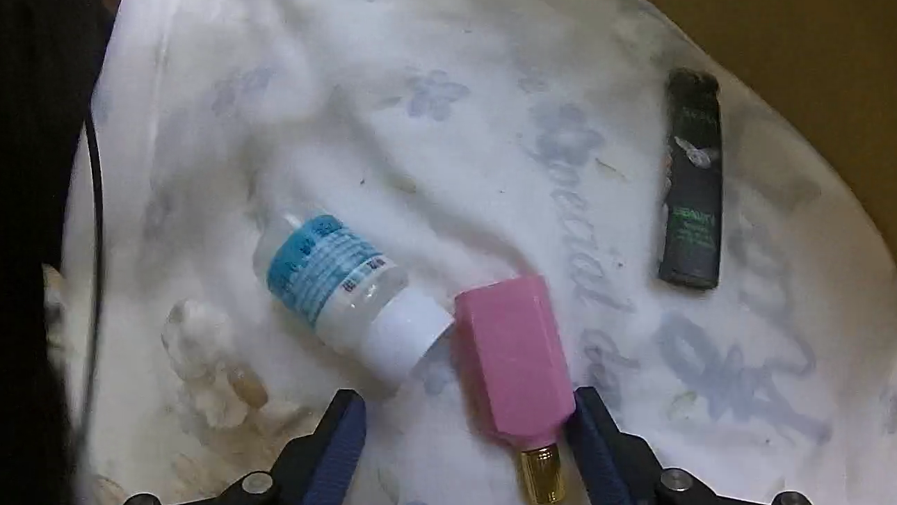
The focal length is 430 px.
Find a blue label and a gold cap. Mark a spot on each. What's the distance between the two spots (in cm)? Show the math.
Blue label: pixel (322, 257), depth ≈ 10.8 cm
Gold cap: pixel (543, 480), depth ≈ 10.6 cm
Gap in the image plane ≈ 8.4 cm
Depth gap = 10.8 − 10.6 = 0.2 cm
Total distance = √(gap in the image plane² + depth gap²) = √(8.4² + 0.2²) = 8.4 cm
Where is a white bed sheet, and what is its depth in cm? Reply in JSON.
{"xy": [327, 31], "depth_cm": 16.0}
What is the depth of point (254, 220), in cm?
14.4
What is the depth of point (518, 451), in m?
0.112
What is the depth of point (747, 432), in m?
0.106
